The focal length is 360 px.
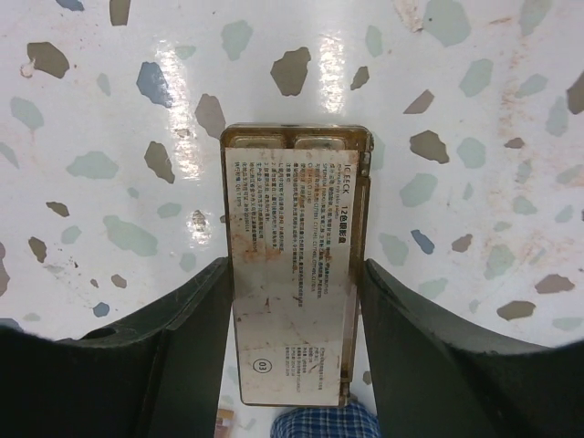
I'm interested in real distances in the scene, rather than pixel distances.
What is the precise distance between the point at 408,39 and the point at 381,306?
10.7 cm

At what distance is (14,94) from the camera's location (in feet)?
0.481

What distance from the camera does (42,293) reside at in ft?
0.591

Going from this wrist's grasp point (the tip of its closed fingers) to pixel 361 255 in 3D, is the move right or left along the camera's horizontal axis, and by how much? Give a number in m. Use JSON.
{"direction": "right", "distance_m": 0.025}

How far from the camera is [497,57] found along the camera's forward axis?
14.7 cm

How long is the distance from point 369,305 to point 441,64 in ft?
0.338

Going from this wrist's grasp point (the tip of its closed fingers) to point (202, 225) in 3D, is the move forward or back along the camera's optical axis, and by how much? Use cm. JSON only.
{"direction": "forward", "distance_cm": 2.1}

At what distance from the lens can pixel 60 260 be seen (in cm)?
17.4

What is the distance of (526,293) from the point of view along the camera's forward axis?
19.0 cm

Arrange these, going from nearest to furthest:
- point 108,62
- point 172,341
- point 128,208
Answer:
point 172,341 → point 108,62 → point 128,208

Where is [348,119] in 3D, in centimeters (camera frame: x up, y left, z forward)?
(4.5, -2.1, 15.5)

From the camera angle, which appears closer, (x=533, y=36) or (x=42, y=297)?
(x=533, y=36)

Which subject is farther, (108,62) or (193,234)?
(193,234)

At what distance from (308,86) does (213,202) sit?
0.067 meters

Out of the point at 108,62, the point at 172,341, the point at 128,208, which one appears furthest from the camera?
the point at 128,208

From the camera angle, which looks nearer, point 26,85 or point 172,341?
point 172,341

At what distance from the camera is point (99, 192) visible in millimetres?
162

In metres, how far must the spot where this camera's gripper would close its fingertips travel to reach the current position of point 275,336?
0.030

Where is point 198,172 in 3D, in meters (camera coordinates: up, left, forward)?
(0.024, 0.045, 0.161)

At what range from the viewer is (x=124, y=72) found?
0.145m

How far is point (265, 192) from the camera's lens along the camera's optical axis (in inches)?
4.94

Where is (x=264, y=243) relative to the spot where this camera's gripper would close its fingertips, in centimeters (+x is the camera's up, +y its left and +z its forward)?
(1.1, 1.2, -1.6)

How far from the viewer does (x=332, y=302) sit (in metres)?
0.143

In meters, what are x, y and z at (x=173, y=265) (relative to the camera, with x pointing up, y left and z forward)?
(-0.020, 0.062, 0.177)

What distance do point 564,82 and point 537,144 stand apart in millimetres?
27

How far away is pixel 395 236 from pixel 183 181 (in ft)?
0.338

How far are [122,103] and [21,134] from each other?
0.154 feet
